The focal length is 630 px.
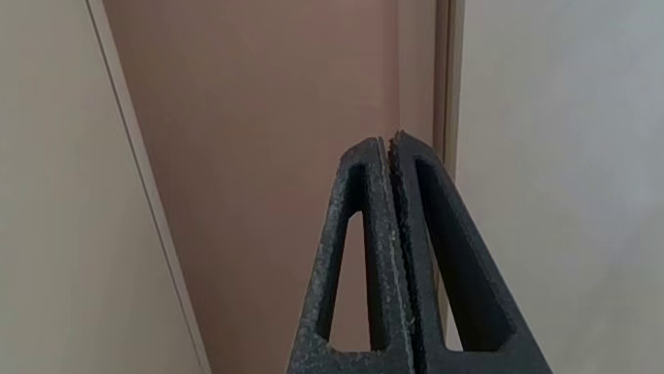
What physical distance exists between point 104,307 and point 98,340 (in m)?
0.026

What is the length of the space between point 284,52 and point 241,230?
0.763 ft

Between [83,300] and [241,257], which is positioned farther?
[241,257]

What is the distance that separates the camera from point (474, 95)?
1.745ft

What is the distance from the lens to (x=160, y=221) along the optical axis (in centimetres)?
62.3

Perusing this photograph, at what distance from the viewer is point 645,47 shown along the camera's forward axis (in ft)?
1.623

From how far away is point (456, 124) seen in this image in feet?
1.947

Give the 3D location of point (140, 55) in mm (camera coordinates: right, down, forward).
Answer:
(-190, -130, 625)

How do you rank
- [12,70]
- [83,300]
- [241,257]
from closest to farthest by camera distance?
[12,70]
[83,300]
[241,257]

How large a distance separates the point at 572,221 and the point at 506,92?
157 millimetres

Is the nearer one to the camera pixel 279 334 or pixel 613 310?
pixel 613 310

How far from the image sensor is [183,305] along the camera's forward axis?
673 millimetres

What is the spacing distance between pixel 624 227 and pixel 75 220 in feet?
1.604

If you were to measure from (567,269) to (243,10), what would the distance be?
40.9 cm

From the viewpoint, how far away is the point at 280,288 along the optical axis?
78.8 centimetres

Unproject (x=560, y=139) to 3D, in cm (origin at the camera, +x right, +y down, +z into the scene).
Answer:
(19.7, -4.2, 54.7)

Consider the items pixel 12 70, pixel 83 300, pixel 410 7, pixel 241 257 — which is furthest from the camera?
pixel 241 257

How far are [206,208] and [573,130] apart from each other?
0.406 metres

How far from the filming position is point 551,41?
0.501 meters

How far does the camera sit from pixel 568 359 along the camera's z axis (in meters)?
0.736

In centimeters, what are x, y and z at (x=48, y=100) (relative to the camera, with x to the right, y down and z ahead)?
(-18.9, -5.8, 42.0)

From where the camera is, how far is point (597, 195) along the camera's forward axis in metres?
0.581

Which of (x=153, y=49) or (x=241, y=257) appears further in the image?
(x=241, y=257)
